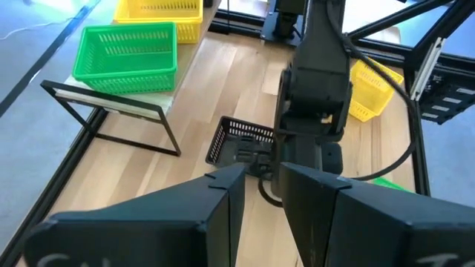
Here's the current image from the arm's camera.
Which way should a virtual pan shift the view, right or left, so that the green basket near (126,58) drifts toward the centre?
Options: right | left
left
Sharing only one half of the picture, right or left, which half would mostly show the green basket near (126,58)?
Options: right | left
left
